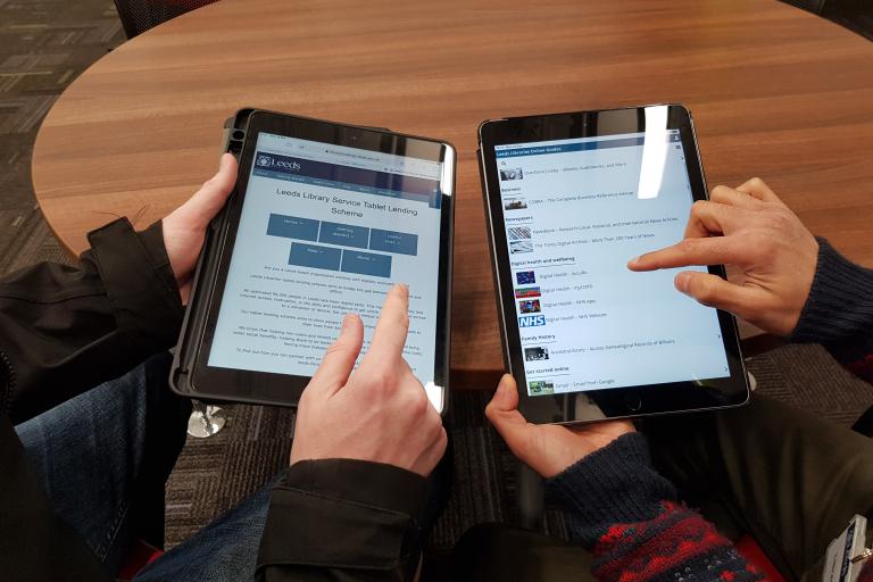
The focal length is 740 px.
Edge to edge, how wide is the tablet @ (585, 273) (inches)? 7.0in
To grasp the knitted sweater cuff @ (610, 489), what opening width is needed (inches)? 3.0in
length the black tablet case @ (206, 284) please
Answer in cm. 21.2cm
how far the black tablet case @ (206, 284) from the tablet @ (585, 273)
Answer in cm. 29.2cm
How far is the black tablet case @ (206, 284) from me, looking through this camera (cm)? 54.5cm
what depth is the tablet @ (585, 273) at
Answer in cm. 58.8cm
